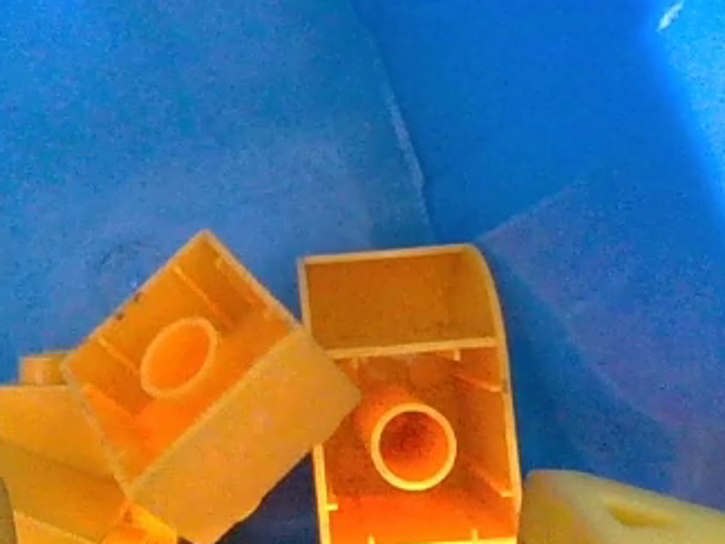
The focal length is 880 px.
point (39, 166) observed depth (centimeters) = 18
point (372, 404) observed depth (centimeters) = 14
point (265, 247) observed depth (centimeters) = 18
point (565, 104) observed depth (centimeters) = 10
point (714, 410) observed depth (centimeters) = 9
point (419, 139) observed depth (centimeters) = 17
